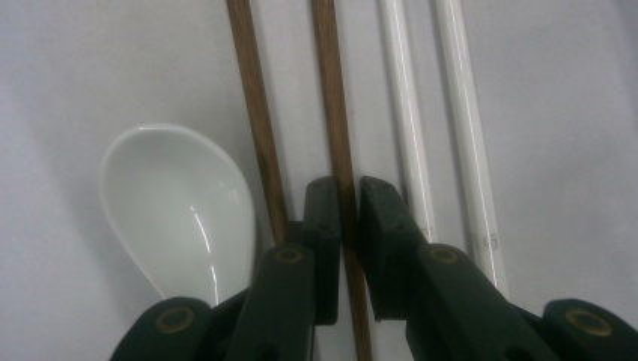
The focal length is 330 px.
**Question:** what is distance between the point at (236, 256) and the point at (358, 285)
Give it in centimeters. No need to be exact.
**Answer:** Straight line: 4 cm.

**Question:** what depth is the white ceramic spoon located at (176, 203) at
Give it in centimeters. No need to be exact.
**Answer:** Looks like 9 cm.

**Question:** How far does the point at (358, 285) lie from the point of view of this shot? Give it in centimeters. No need to be exact.
**Answer:** About 10 cm.

